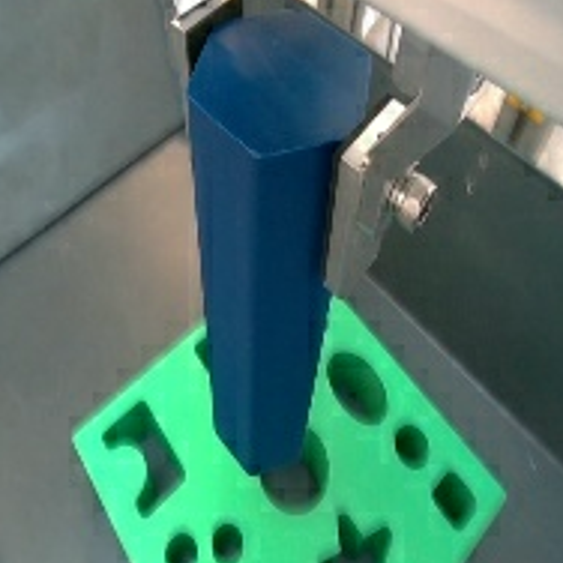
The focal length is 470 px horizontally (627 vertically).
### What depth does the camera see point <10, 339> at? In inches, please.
About 17.0 inches

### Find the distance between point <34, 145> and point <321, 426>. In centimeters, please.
About 36.1 centimeters

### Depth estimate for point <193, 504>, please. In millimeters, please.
About 329 millimeters

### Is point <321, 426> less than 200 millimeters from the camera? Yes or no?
No

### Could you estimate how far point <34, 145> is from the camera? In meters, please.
About 0.470 meters

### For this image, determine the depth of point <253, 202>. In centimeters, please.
About 12.3 centimeters

